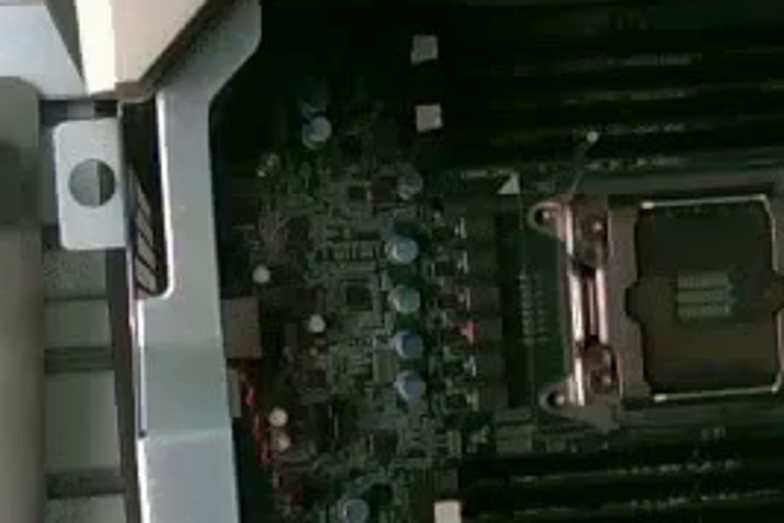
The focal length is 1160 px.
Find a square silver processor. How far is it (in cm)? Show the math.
Position in the image: (706, 304)
Edge pixels: (690, 175), (709, 415)
Size in the image = sqrt((709 - 690)^2 + (415 - 175)^2) = 241 px
Actual size ≈ 7.4 cm
Depth = focal length * actual size / size in the image = 1160 * 7.4 / 241 = 35.6 cm
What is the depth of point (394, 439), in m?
0.35
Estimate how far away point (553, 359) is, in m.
0.35
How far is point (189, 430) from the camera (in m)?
0.20
